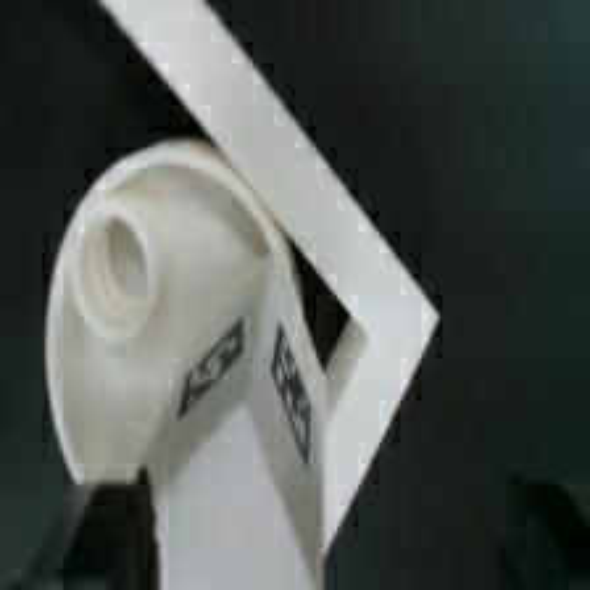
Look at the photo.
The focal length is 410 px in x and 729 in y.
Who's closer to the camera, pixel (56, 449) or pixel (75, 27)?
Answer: Pixel (75, 27) is the nearer one.
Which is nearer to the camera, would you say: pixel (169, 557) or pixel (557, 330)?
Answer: pixel (169, 557)
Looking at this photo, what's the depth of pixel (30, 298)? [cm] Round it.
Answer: Approximately 19 cm.
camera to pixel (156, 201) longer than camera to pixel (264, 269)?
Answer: yes
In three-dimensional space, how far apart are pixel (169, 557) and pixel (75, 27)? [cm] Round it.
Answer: About 14 cm, straight-line.
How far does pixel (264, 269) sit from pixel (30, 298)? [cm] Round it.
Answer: Somewhere around 12 cm.
